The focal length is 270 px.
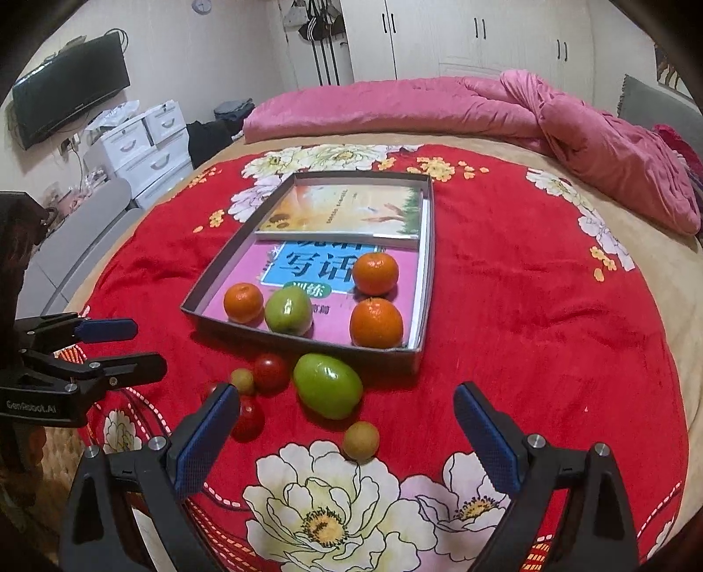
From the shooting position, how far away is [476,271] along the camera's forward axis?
24.9cm

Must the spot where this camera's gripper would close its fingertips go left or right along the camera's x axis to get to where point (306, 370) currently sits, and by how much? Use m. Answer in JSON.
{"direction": "left", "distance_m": 0.030}

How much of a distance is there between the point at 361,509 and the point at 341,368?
0.10m

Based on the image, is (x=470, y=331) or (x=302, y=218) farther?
(x=302, y=218)

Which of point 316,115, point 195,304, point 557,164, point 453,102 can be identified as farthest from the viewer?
point 316,115

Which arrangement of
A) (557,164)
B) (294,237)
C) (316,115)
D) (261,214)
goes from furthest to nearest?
(316,115)
(557,164)
(261,214)
(294,237)

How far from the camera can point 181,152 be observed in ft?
3.85

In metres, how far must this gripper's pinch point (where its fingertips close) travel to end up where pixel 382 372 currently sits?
0.08

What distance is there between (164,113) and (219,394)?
1.71 m

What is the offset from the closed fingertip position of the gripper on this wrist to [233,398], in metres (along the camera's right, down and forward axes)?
(-0.050, 0.001, -0.028)

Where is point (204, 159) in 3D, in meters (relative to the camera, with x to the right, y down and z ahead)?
(-0.891, -0.922, 1.309)

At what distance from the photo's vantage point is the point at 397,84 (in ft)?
2.82

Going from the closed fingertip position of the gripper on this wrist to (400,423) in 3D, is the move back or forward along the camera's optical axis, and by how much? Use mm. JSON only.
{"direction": "forward", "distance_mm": 46}

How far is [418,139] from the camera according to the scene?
1.858ft

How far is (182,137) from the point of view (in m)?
1.14

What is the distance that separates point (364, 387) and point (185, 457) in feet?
0.50

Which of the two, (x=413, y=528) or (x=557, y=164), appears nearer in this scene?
(x=413, y=528)

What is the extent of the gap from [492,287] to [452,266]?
0.154 feet

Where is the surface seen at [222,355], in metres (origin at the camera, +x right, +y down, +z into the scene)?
(-0.117, 0.044, 0.230)

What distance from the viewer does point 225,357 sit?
0.748 ft

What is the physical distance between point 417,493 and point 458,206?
0.34 m

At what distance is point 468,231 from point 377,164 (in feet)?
0.79

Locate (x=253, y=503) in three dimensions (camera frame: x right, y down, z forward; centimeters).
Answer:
(-6.8, 14.0, 14.8)

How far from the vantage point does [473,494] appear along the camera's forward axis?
12.8 cm

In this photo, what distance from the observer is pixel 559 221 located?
279 mm

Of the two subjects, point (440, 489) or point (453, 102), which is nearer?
point (440, 489)

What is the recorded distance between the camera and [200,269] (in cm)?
33.3
